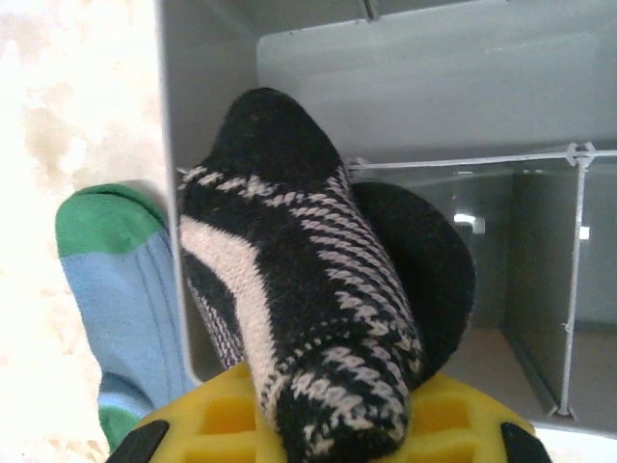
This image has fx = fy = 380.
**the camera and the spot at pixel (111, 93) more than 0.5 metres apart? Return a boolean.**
false

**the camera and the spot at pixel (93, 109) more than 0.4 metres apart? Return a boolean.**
false

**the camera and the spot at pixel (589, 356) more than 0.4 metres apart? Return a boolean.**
false

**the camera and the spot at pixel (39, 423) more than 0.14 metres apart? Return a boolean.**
true

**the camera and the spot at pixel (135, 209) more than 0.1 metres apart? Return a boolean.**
true

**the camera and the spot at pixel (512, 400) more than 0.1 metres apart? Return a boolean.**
true

